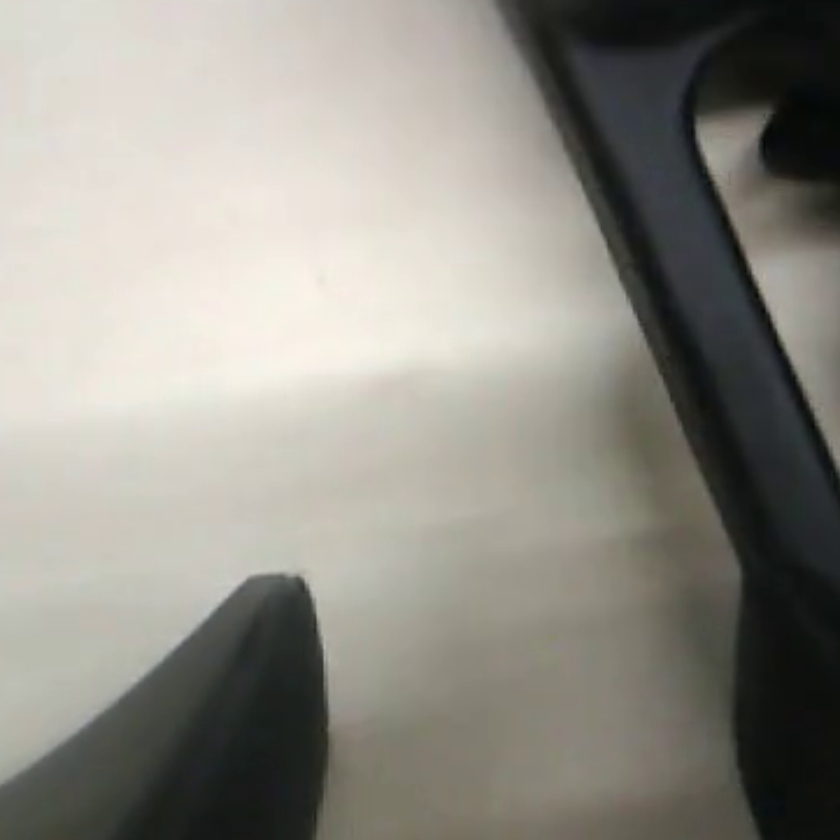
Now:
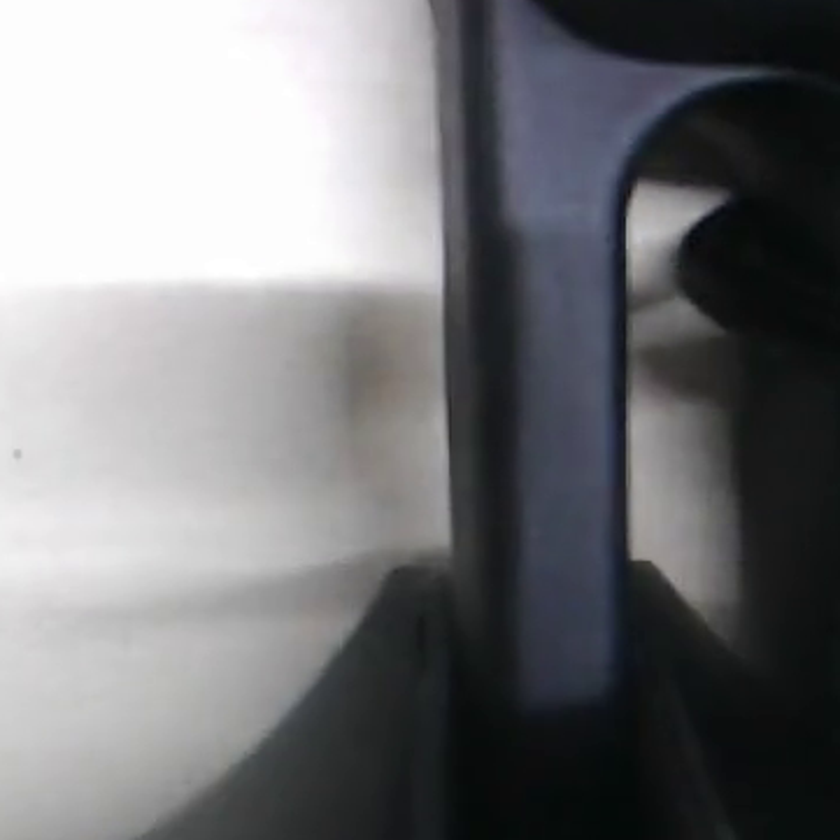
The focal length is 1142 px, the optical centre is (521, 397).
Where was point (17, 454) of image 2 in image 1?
[312, 275]
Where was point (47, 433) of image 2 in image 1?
[329, 257]
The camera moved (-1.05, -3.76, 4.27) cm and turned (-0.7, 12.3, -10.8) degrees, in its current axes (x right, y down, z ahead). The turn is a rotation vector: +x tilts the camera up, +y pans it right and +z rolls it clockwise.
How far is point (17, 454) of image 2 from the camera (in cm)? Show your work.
In image 1: (312, 275)
Lens distortion: small
Without the rotation = (312, 275) rotated by (0.7, -12.3, 10.8) degrees = (76, 189)
Disparity in y = 189 - 454 = -265 px
Pixels from centre = 189 - 397 = -208 px
Depth = (focal length × move down - pixels from centre × move ahead) / disparity = (1142 × (-3.76) - (-208) × 4.27) / (-265) = (-4293.92 - (-888.16)) / (-265) = -3405.76 / (-265) = 12.9 cm
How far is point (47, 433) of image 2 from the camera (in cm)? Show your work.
In image 1: (329, 257)
Lens distortion: small
Without the rotation = (329, 257) rotated by (0.7, -12.3, 10.8) degrees = (98, 174)
Disparity in y = 174 - 433 = -259 px
Pixels from centre = 174 - 397 = -223 px
Depth = (focal length × move down - pixels from centre × move ahead) / disparity = (1142 × (-3.76) - (-223) × 4.27) / (-259) = (-4293.92 - (-952.21)) / (-259) = -3341.71 / (-259) = 12.9 cm
